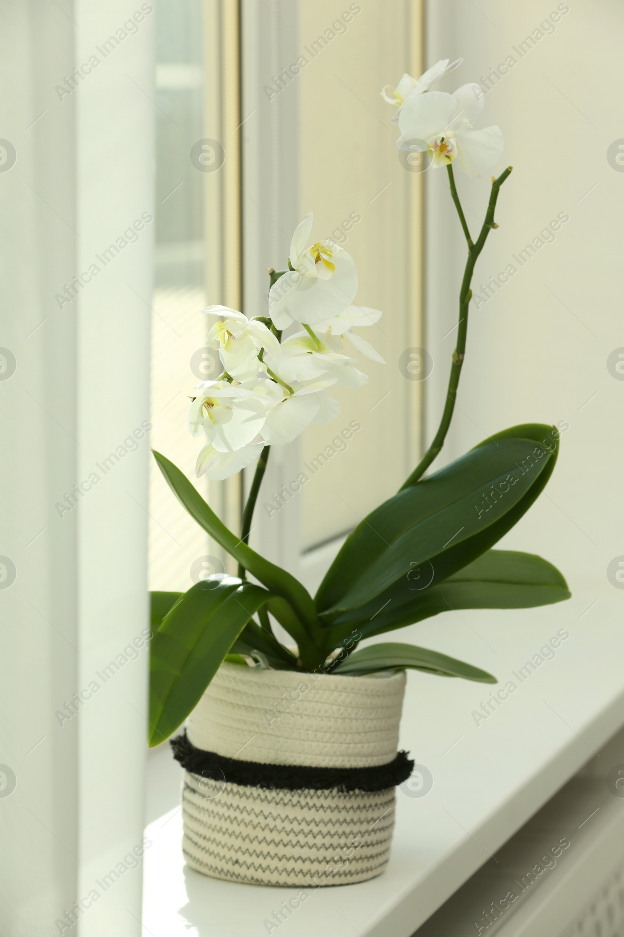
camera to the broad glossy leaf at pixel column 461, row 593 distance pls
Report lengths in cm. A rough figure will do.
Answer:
About 97 centimetres.
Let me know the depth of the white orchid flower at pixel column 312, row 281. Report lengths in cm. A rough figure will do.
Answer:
About 86 centimetres.
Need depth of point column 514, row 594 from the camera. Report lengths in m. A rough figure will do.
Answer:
About 0.98 metres.
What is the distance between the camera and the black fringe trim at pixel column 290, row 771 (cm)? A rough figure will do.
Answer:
About 93 centimetres.
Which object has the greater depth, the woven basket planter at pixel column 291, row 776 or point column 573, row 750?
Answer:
Point column 573, row 750.
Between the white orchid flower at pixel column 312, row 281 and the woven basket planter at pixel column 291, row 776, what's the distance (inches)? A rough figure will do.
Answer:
About 13 inches.
